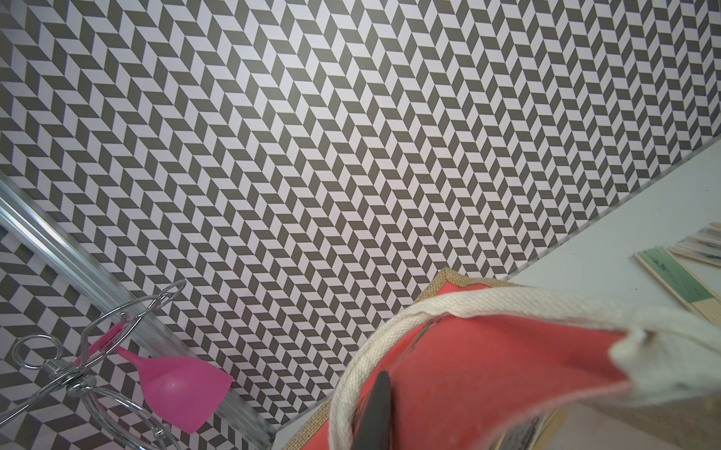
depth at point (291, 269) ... 462 millimetres
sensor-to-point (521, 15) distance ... 407 millimetres
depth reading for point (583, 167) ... 492 millimetres
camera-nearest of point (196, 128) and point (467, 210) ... point (196, 128)
